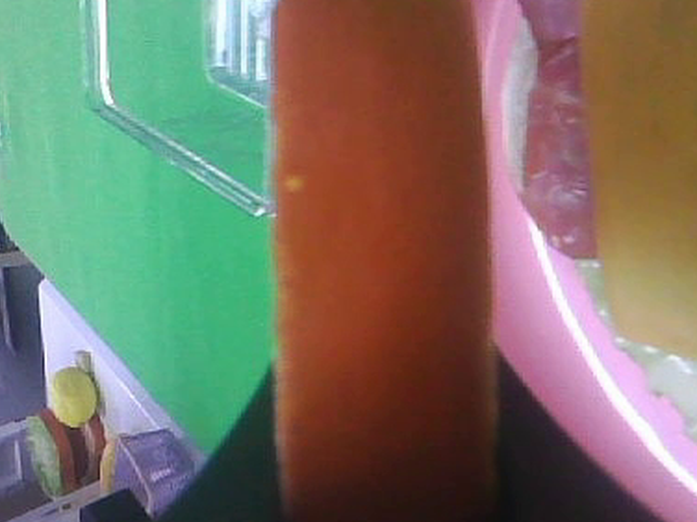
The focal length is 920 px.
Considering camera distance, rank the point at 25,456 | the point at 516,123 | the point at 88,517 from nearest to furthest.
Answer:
the point at 516,123 < the point at 88,517 < the point at 25,456

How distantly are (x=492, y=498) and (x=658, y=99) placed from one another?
0.12 m

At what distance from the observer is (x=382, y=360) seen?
7.5 centimetres

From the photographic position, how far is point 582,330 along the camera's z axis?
0.793 feet

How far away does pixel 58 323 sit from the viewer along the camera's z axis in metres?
1.33

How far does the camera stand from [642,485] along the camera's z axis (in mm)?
232

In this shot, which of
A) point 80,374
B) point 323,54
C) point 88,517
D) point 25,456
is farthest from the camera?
point 25,456

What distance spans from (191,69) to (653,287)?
0.26 meters

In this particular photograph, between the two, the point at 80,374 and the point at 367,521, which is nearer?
the point at 367,521

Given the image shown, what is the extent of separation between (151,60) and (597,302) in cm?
23.2

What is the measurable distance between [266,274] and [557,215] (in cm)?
20.3

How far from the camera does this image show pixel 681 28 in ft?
0.55

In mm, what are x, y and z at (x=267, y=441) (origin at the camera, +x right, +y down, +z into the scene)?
(-8, 18, 95)

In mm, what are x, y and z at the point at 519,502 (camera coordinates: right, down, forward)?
(15, 21, 83)

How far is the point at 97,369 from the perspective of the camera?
1.26 meters

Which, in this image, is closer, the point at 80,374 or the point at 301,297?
the point at 301,297

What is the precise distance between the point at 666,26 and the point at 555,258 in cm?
8.4

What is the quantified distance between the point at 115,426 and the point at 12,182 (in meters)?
0.69

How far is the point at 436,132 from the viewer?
0.07m

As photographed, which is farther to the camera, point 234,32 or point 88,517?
point 88,517

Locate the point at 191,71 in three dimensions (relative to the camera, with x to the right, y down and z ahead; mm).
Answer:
(-67, -81, 389)

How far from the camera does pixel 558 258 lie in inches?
9.48

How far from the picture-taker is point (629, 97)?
0.584 feet
